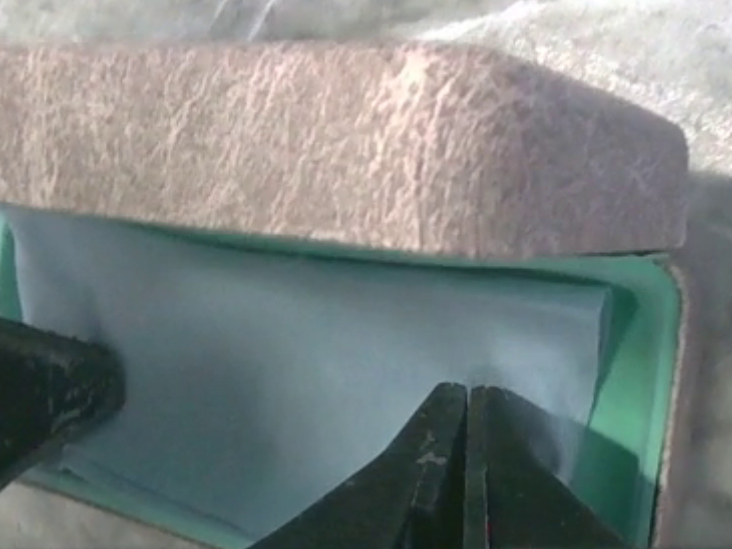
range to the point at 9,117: 3.8 in
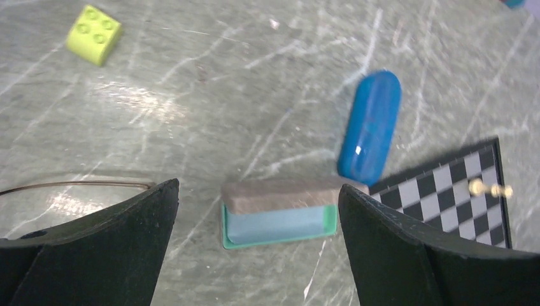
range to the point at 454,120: 18.3 in
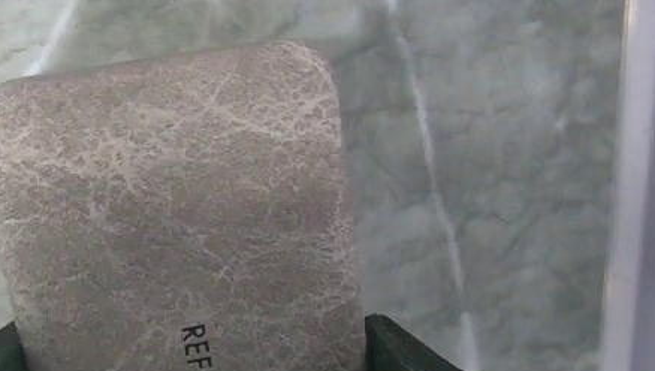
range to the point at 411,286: 6.6 in
